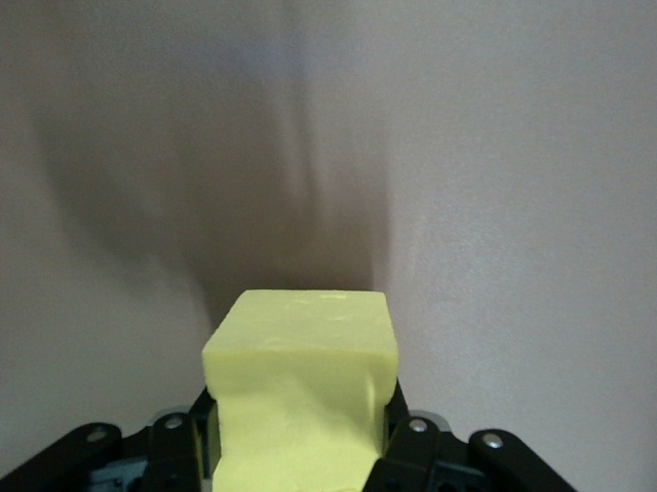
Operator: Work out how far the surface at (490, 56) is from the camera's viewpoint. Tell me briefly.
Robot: 15.6 cm, roughly.
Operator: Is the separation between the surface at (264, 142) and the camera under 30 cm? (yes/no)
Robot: Yes
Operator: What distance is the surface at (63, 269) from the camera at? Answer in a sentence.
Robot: I'd say 19.2 cm.
